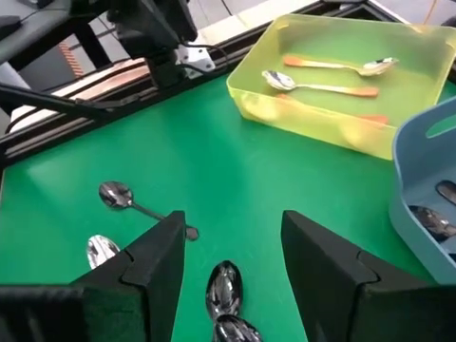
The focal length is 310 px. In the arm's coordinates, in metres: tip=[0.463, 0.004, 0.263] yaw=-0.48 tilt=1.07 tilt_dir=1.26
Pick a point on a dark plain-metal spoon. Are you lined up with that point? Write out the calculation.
Dark plain-metal spoon: pixel (441, 229)
Where the gripper would land if lowered straight down: below the picture
Gap right in the picture ≈ 0.171 m
Gap up in the picture ≈ 0.099 m
Picture right, in the arm's axes = (cos(yaw), sin(yaw)) = (cos(-0.48), sin(-0.48)) = (0.887, -0.462)
Picture up, in the arm's axes = (-sin(yaw), cos(yaw)) = (0.462, 0.887)
Move = gap right · picture right + gap up · picture up = 0.171 · (0.887, -0.462) + 0.099 · (0.462, 0.887) = (0.197, 0.009) m
Goal = tip + move = (0.463, 0.004) + (0.197, 0.009) = (0.660, 0.013) m
Length of the move = √(0.197² + 0.009²) = 0.197 m
Lined up (within 0.02 m)? 0.197 ≥ 0.02, so no
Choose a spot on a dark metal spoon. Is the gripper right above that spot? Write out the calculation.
Dark metal spoon: pixel (223, 289)
Where the gripper would land if lowered straight down: below the picture
Gap right in the picture ≈ -0.055 m
Gap up in the picture ≈ 0.057 m
Picture right, in the arm's axes = (cos(yaw), sin(yaw)) = (cos(-0.48), sin(-0.48)) = (0.887, -0.462)
Picture up, in the arm's axes = (-sin(yaw), cos(yaw)) = (0.462, 0.887)
Move = gap right · picture right + gap up · picture up = -0.055 · (0.887, -0.462) + 0.057 · (0.462, 0.887) = (-0.022, 0.076) m
Goal = tip + move = (0.463, 0.004) + (-0.022, 0.076) = (0.441, 0.080) m
Length of the move = √((-0.022)² + 0.076²) = 0.079 m
Lined up (within 0.02 m)? 0.079 ≥ 0.02, so no
